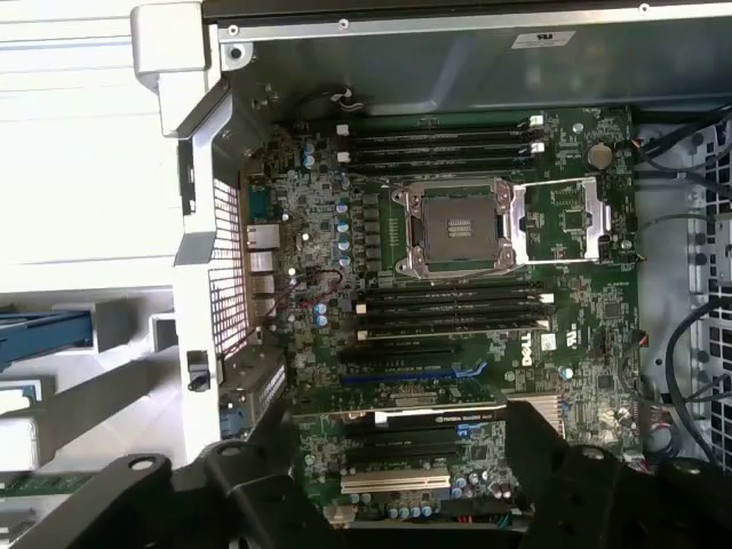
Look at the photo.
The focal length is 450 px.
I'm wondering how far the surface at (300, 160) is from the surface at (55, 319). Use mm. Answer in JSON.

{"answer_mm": 207}

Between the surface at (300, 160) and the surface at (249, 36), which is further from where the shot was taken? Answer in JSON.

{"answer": "surface at (300, 160)"}

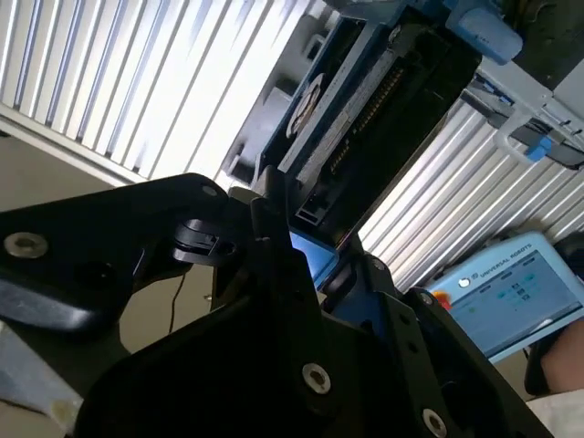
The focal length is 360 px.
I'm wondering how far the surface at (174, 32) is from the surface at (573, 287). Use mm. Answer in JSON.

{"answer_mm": 666}

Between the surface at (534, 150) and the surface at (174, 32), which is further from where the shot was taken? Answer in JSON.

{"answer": "surface at (174, 32)"}

